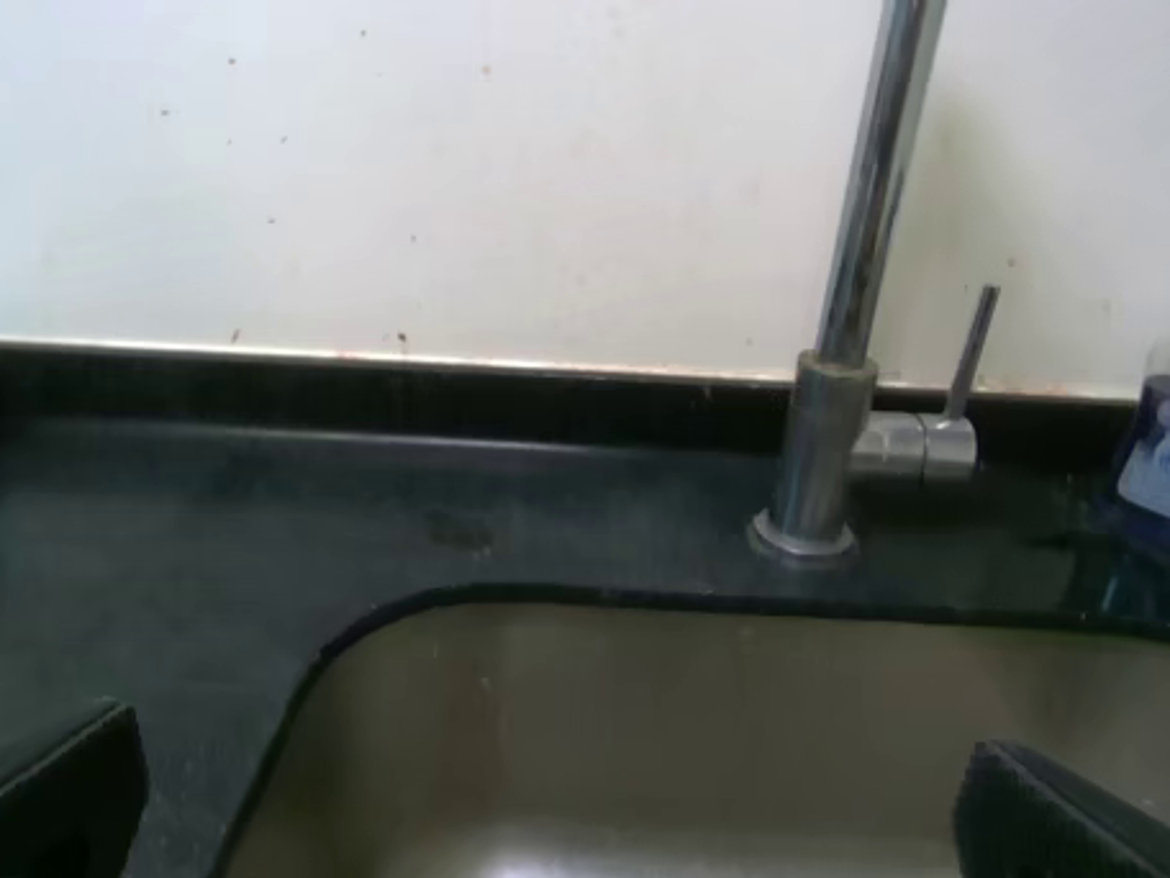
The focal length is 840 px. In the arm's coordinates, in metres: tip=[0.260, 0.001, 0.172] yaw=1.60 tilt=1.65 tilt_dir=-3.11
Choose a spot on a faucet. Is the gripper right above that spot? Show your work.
Faucet: at (860, 283)
Going straight down, the gripper lands: below the picture
Gap right in the picture: about 0.110 m
Gap up in the picture: about 0.286 m
Picture right, in the arm's axes = (cos(yaw), sin(yaw)) = (cos(1.60), sin(1.60)) = (-0.029, 1.000)
Picture up, in the arm's axes = (-sin(yaw), cos(yaw)) = (-1.000, -0.029)
Move = gap right * picture right + gap up * picture up = 0.110 * (-0.029, 1.000) + 0.286 * (-1.000, -0.029) = (-0.289, 0.102) m
New position = tip + move = (0.260, 0.001) + (-0.289, 0.102) = (-0.029, 0.103) m
Length of the move = sqrt((-0.289)^2 + 0.102^2) = 0.306 m
Lined up (within 0.02 m)? 0.306 >= 0.02, so no
